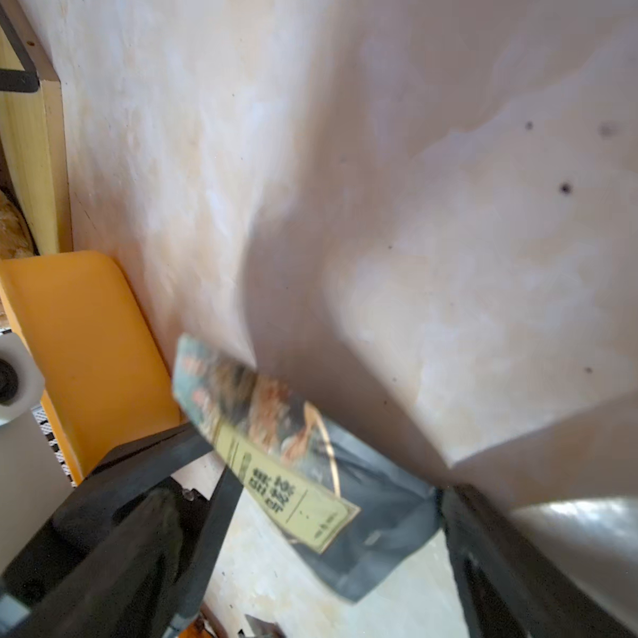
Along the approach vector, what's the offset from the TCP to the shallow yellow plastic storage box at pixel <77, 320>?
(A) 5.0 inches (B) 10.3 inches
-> A
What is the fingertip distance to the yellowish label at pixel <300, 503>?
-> 0.6 inches
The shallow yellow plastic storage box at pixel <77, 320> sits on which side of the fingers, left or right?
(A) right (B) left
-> B
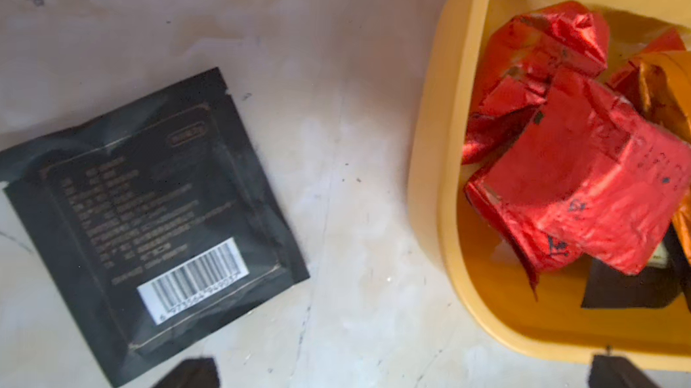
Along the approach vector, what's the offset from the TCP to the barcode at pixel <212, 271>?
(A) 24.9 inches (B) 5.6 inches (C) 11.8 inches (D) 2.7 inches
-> D
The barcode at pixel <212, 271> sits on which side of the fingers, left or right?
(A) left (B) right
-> A
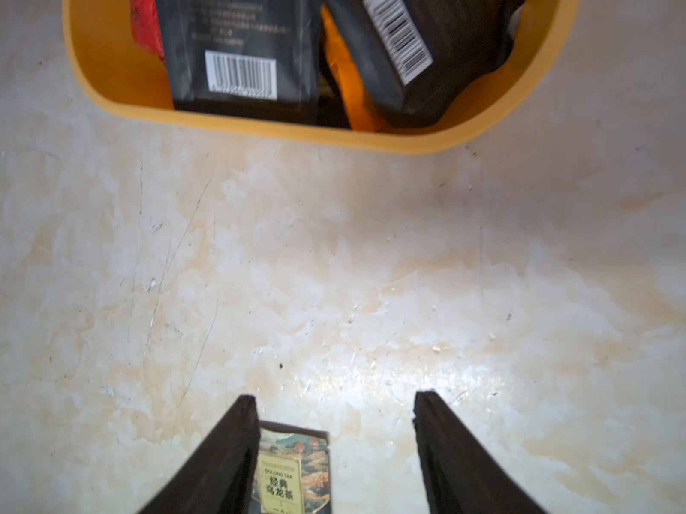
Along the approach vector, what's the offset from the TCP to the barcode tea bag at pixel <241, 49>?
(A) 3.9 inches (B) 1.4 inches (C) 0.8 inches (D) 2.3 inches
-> A
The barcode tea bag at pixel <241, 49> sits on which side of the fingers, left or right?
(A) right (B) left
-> B
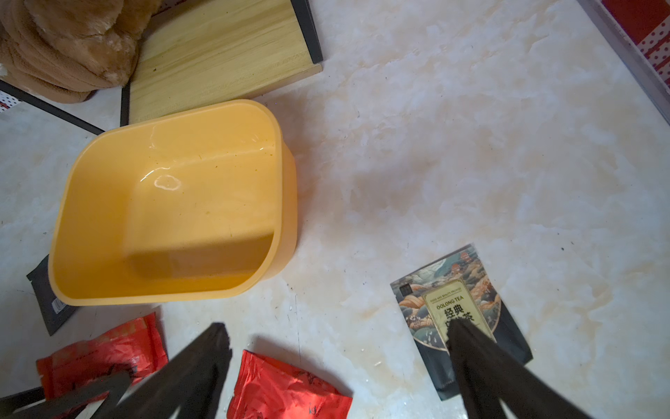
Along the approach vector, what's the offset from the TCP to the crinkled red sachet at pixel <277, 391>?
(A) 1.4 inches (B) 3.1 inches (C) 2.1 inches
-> C
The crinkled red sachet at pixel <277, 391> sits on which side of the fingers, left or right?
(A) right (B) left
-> B
